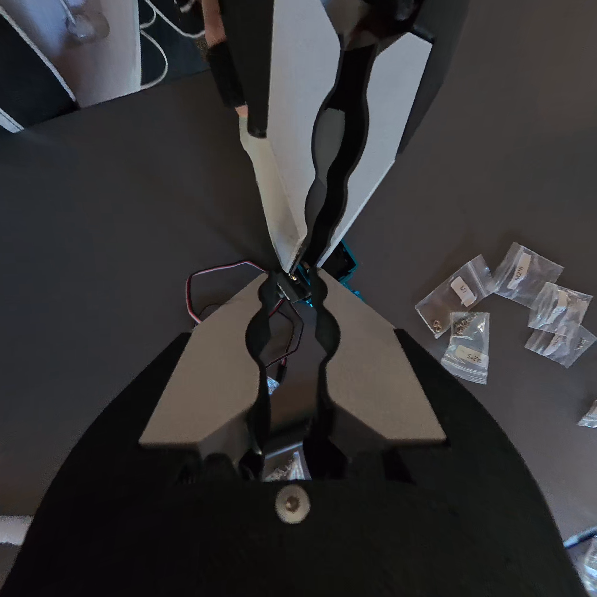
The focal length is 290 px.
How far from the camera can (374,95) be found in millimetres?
113

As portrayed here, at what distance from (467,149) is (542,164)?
6.5cm

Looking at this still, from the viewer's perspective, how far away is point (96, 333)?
7.80 inches

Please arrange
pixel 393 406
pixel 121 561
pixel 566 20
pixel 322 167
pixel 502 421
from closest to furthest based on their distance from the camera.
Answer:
pixel 121 561, pixel 393 406, pixel 322 167, pixel 566 20, pixel 502 421

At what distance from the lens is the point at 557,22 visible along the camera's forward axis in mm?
195

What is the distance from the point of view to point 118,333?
0.201m

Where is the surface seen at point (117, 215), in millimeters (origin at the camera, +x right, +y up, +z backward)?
(-111, 51, -181)

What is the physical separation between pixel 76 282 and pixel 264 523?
200mm

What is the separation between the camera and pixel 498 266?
0.788 ft

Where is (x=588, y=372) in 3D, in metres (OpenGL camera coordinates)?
(0.290, -0.074, -0.295)

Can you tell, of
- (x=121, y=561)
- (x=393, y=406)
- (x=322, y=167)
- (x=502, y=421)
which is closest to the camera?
(x=121, y=561)

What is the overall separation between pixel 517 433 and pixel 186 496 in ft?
1.202

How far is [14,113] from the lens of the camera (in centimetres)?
14.4

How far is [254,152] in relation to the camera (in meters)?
0.113

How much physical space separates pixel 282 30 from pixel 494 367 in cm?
29.7

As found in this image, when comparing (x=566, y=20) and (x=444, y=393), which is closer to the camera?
(x=444, y=393)

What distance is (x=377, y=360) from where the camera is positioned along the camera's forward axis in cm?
8.4

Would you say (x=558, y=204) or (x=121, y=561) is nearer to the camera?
(x=121, y=561)

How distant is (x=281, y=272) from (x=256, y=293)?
50 mm

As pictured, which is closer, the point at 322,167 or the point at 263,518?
the point at 263,518

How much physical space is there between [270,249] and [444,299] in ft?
0.482

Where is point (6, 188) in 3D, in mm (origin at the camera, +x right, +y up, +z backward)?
(-165, 62, -166)

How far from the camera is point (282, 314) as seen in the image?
0.719ft
